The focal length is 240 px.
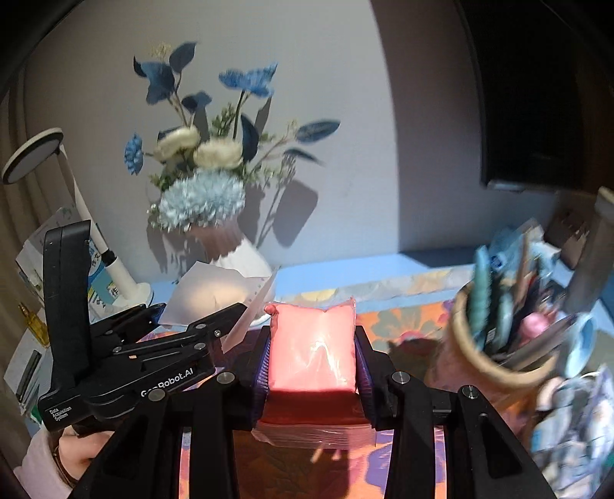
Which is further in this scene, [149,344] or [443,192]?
[443,192]

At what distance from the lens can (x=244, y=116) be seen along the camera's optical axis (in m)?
0.216

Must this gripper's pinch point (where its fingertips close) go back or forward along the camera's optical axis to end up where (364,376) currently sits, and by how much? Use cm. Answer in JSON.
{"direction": "back", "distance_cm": 5.0}

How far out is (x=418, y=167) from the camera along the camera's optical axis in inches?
12.08

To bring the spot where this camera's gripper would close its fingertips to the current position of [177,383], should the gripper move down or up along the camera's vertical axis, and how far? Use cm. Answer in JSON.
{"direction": "down", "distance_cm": 1.9}

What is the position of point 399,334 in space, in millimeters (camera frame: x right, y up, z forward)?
(106, -75, 264)

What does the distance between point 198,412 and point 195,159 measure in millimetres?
233

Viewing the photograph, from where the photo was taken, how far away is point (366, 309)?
30.7cm

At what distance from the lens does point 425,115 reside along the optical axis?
254mm

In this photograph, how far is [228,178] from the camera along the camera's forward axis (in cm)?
21.7

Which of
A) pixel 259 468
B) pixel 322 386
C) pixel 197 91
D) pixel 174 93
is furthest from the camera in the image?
pixel 197 91

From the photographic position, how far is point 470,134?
254mm

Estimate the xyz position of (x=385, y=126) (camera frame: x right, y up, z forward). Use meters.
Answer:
(0.106, 0.205, 0.275)

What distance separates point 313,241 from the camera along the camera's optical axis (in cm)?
40.8

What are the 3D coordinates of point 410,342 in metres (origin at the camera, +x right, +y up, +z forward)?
(0.116, -0.083, 0.251)

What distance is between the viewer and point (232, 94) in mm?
249

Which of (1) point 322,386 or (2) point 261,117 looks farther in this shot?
(2) point 261,117

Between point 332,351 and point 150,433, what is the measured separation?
0.072 m

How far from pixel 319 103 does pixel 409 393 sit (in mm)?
336

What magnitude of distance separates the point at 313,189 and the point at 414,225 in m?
0.180

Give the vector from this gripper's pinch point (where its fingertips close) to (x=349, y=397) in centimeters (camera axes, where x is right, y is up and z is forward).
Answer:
(1.4, -1.2, -4.7)

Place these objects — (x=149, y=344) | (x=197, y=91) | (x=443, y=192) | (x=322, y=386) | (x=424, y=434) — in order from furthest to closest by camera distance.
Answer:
(x=443, y=192) → (x=197, y=91) → (x=149, y=344) → (x=322, y=386) → (x=424, y=434)

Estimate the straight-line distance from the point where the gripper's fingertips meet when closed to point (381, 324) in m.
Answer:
0.177

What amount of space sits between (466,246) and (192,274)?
44.1 centimetres

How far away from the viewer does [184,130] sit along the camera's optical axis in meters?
0.201

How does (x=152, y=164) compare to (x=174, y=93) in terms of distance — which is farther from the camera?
(x=152, y=164)

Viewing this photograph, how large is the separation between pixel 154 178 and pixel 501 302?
0.412 meters
